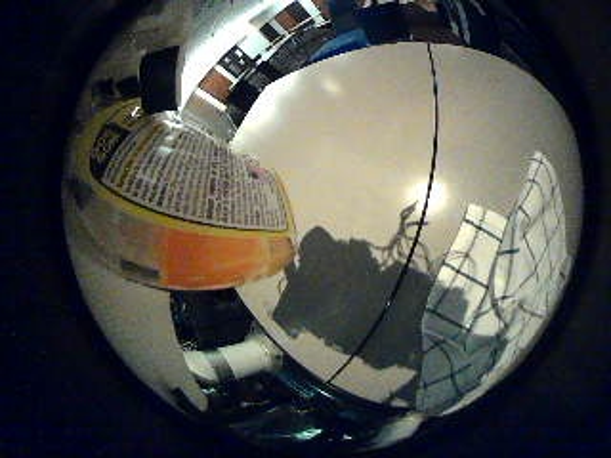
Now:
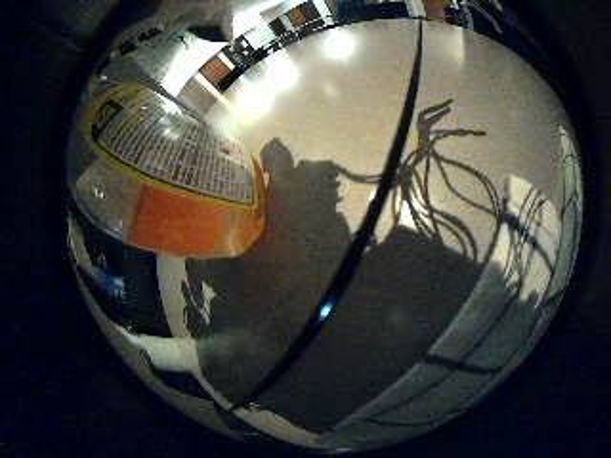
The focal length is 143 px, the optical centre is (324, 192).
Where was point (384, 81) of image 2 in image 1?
[421, 155]
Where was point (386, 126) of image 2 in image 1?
[424, 187]
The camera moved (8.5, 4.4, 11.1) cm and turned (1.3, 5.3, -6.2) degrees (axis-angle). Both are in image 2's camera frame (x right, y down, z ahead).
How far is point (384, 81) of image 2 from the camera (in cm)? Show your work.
In image 1: (421, 155)
Lens distortion: too large to triangulate
Estimated depth ≈ 8.1 cm
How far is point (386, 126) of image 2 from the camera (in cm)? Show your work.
In image 1: (424, 187)
Lens distortion: too large to triangulate
Estimated depth ≈ 6.5 cm
